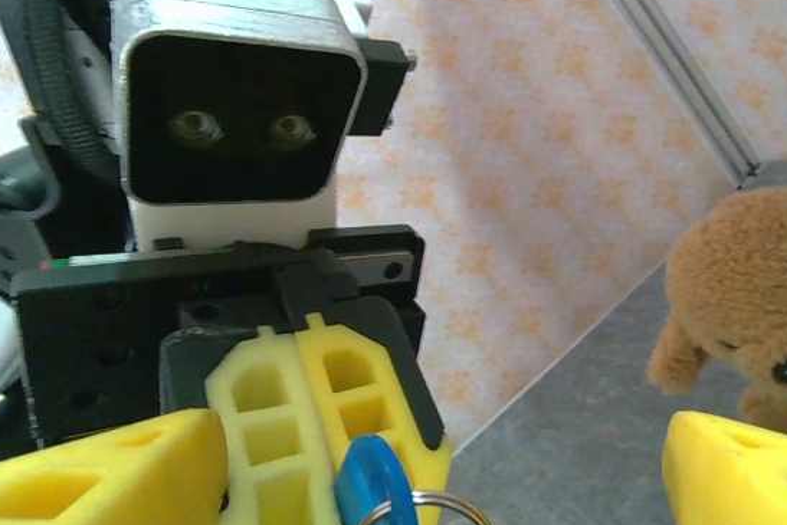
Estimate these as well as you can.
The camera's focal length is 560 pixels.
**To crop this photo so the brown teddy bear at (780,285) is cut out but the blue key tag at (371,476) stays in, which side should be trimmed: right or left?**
Right.

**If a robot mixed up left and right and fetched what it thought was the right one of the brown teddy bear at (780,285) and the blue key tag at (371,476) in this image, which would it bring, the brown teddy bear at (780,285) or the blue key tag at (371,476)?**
The blue key tag.

